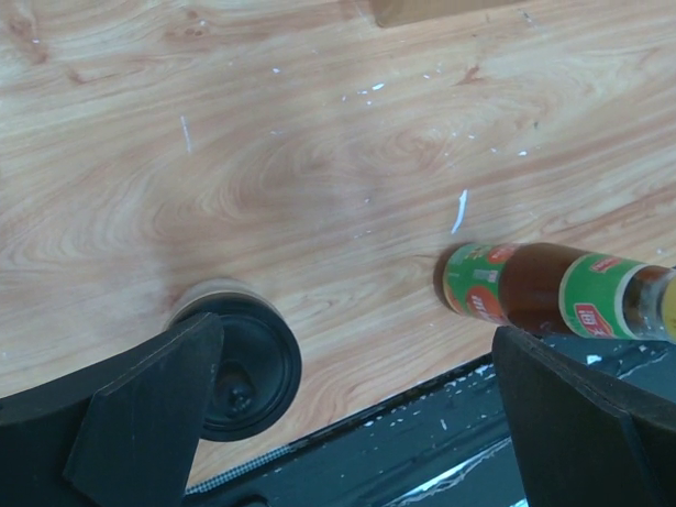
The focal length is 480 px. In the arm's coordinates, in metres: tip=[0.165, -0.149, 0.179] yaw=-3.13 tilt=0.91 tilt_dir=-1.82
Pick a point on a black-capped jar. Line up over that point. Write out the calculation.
Black-capped jar: pixel (244, 371)
Going straight down, the gripper lands at: (276, 293)
Offset right in the image ~ -0.028 m
Offset up in the image ~ -0.026 m
Image right, in the arm's axes = (cos(yaw), sin(yaw)) = (cos(-3.13), sin(-3.13)) = (-1.000, -0.012)
Image up, in the arm's axes = (-sin(yaw), cos(yaw)) = (0.012, -1.000)
Move = offset right * image right + offset up * image up = -0.028 * (-1.000, -0.012) + (-0.026) * (0.012, -1.000) = (0.028, 0.026) m
Goal = tip + move = (0.165, -0.149) + (0.028, 0.026) = (0.193, -0.123) m
Distance to move = sqrt(0.028**2 + 0.026**2) = 0.038 m
Lined up to begin with (within 0.02 m)? 0.038 >= 0.02, so no
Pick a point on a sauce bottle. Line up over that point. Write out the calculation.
Sauce bottle: pixel (586, 293)
Going straight down, the gripper lands at: (276, 293)
Offset right in the image ~ 0.121 m
Offset up in the image ~ 0.009 m
Image right, in the arm's axes = (cos(yaw), sin(yaw)) = (cos(-3.13), sin(-3.13)) = (-1.000, -0.012)
Image up, in the arm's axes = (-sin(yaw), cos(yaw)) = (0.012, -1.000)
Move = offset right * image right + offset up * image up = 0.121 * (-1.000, -0.012) + 0.009 * (0.012, -1.000) = (-0.121, -0.010) m
Goal = tip + move = (0.165, -0.149) + (-0.121, -0.010) = (0.044, -0.159) m
Distance to move = sqrt((-0.121)**2 + (-0.010)**2) = 0.121 m
Lined up to begin with (within 0.02 m)? 0.121 >= 0.02, so no
